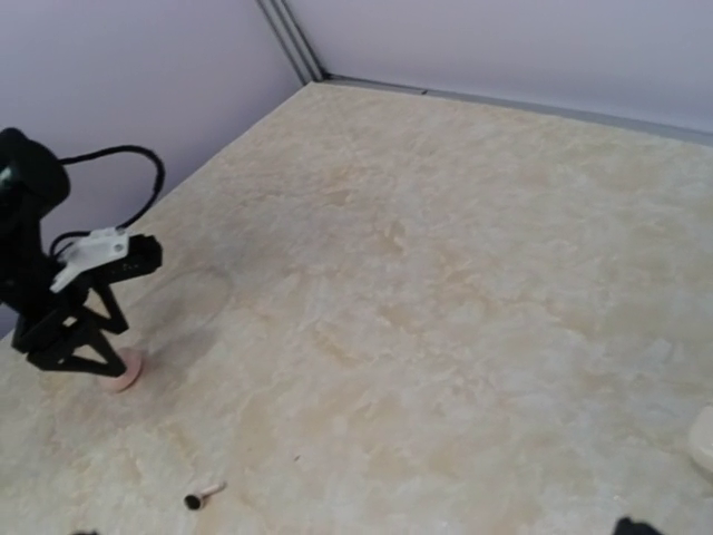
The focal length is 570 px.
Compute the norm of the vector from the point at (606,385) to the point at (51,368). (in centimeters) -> 43.7 centimeters.
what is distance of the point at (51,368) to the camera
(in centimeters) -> 45.7 centimeters.
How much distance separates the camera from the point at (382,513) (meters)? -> 0.329 meters.
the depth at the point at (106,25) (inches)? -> 29.5 inches.
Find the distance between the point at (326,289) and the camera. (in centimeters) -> 50.8 centimeters.
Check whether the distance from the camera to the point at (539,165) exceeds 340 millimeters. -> Yes.
